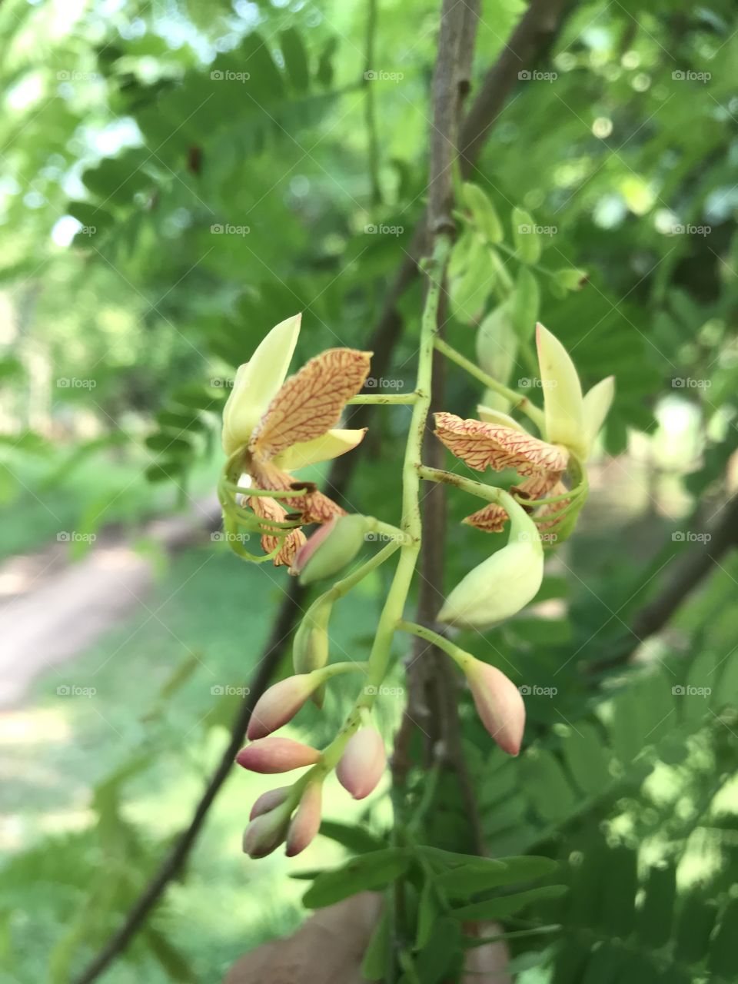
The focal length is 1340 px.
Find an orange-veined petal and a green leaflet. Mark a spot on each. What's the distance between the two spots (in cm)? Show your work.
Orange-veined petal: at (498, 446), depth: about 14.8 cm
Green leaflet: at (357, 877), depth: about 15.1 cm
Gap across the image: about 5.1 cm
Depth gap = 15.1 - 14.8 = 0.3 cm
Distance = sqrt(gap across the image^2 + depth gap^2) = sqrt(5.1^2 + 0.3^2) = 5.1 cm
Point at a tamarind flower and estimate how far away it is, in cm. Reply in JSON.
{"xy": [291, 428], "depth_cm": 14.3}
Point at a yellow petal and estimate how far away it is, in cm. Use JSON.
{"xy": [259, 383], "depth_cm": 14.6}
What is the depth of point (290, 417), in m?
0.142
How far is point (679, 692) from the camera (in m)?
0.194
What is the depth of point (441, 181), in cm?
16.5
